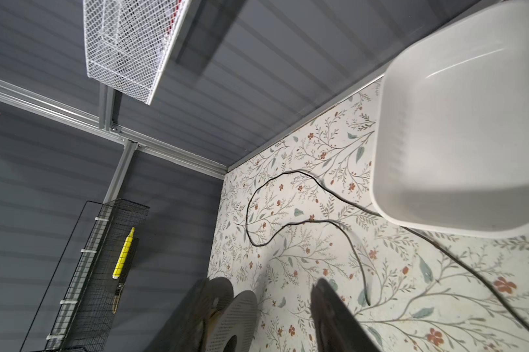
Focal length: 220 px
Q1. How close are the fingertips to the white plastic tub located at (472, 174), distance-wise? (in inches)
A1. Roughly 12.2 inches.

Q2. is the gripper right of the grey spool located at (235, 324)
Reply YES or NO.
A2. YES

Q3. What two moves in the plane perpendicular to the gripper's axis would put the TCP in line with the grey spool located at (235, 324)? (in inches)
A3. Move the gripper 1.7 inches left and 12.5 inches down.

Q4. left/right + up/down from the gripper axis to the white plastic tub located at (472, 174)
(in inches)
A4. Go 10.1 inches right and 1.6 inches down.

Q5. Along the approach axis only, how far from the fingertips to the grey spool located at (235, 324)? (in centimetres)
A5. Around 16.5 centimetres to go.

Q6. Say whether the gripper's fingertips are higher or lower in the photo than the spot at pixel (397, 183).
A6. In the photo, the gripper's fingertips appear lower than the spot at pixel (397, 183).

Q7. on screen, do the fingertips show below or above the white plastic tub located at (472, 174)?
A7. The fingertips appear below the white plastic tub located at (472, 174) in the frame.

